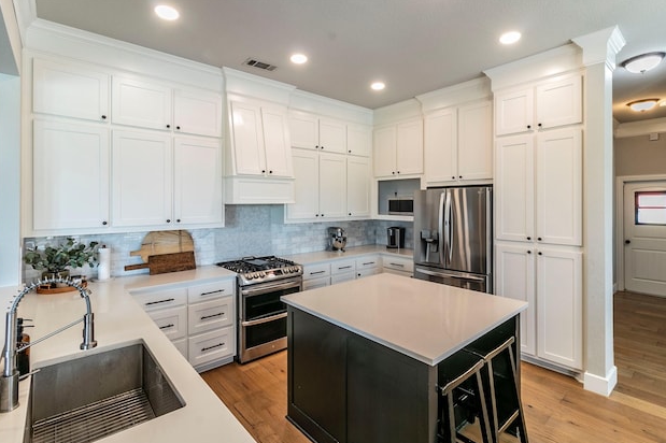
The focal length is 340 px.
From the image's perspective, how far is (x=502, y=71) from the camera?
3214 mm

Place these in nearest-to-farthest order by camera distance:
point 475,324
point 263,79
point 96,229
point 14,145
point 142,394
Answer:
1. point 142,394
2. point 475,324
3. point 14,145
4. point 96,229
5. point 263,79

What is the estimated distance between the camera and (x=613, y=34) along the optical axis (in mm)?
2546

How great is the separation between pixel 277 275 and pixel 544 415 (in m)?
2.41

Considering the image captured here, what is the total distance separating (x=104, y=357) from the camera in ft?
4.86

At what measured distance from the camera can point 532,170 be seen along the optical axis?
307 cm

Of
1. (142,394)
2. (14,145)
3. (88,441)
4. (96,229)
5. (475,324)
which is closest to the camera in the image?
(88,441)

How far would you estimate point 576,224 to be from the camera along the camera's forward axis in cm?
283

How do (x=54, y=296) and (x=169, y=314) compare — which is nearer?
(x=54, y=296)

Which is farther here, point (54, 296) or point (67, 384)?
point (54, 296)

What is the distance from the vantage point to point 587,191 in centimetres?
274

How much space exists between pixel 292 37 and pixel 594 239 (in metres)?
2.87

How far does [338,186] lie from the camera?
4.39 m

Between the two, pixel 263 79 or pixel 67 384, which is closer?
pixel 67 384

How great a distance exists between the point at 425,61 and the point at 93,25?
266cm

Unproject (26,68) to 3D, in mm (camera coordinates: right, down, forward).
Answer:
(-2131, -1065, 2341)

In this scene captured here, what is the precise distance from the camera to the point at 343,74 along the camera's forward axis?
3.40 metres

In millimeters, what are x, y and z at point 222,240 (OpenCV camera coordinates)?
(-1191, 203, 3626)

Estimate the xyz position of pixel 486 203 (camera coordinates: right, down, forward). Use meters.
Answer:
(1.51, -0.17, 3.34)

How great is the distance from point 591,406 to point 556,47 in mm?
2845

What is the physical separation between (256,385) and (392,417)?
155 cm

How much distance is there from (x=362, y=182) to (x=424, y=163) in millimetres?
924

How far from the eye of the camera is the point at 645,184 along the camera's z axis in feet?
18.1
